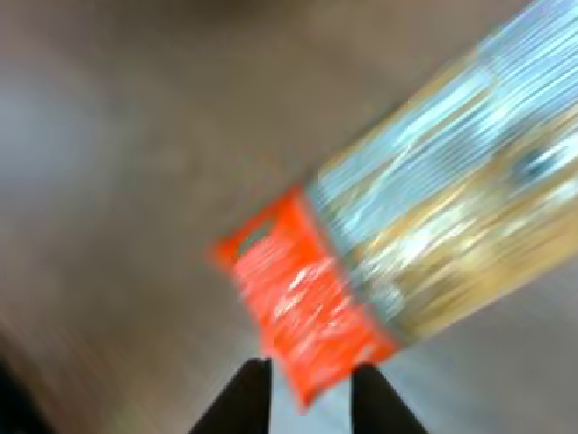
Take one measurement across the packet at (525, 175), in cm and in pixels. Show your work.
Physical size ≈ 9.0 cm
Endpoints: (461, 62), (570, 256)
Size in pixels = √((570 − 461)² + (256 − 62)²) = 223 px
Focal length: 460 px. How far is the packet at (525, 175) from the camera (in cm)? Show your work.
Distance from the camera = focal length × physical size / size in pixels = 460 × 9.0 / 223 = 18.6 cm
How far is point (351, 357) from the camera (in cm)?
20.9
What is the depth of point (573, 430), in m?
0.179
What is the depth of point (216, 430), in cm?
6.4
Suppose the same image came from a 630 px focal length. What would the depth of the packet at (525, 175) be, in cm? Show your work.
Distance from the camera = focal length × physical size / size in pixels = 630 × 9.0 / 223 = 25.4 cm
